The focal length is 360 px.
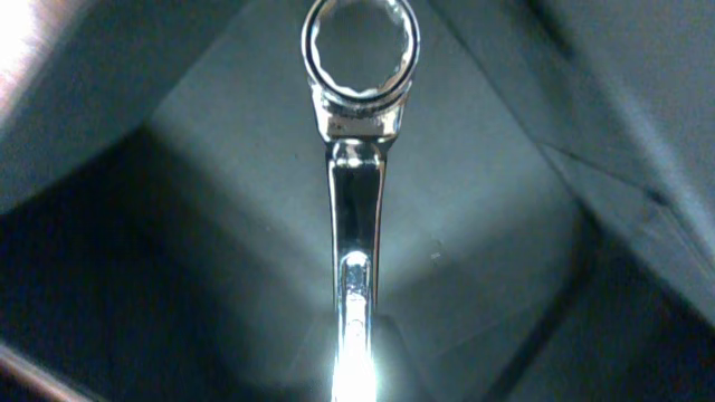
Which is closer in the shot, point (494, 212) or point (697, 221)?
point (697, 221)

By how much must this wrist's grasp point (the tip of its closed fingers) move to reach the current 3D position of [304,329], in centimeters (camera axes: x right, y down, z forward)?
(-2.8, 3.9, 11.1)

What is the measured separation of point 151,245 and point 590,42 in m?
0.198

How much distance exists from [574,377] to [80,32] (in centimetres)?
20.2

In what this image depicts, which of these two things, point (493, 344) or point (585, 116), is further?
point (493, 344)

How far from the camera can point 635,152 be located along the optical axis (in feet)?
0.275

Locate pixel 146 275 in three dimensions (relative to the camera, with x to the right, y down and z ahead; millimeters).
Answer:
(-101, 37, 175)

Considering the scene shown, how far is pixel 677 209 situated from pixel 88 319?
0.196 metres

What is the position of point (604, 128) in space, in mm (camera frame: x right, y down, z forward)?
(62, -17, 88)

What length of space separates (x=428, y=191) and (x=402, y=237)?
2.7 cm

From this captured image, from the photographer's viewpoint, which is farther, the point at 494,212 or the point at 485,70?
the point at 494,212

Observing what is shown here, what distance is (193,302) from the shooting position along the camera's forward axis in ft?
0.615

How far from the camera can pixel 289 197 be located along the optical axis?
0.175 meters

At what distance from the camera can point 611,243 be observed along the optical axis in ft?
0.543

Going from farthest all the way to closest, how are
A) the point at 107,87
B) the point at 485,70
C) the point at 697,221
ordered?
the point at 485,70, the point at 107,87, the point at 697,221

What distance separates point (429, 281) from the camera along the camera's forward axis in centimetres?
18.8

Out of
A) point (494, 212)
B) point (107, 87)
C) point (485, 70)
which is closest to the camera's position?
point (107, 87)

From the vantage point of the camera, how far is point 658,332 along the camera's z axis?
0.436ft

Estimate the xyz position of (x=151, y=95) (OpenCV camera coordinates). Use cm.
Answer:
(-8.4, -4.3, 14.9)

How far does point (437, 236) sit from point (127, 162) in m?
0.154

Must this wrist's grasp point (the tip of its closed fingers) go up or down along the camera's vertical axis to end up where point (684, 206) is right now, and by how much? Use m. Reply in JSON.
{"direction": "up", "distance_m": 0.033}

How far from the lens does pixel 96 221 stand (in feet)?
0.551

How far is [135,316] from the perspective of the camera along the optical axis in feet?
0.519

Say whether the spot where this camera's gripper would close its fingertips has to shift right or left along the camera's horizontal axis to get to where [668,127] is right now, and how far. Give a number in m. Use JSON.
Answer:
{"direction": "right", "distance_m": 0.071}

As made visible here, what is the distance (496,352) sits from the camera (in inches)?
7.17

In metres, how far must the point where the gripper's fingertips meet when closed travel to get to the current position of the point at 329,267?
0.095

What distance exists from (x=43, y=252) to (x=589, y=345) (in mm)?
224
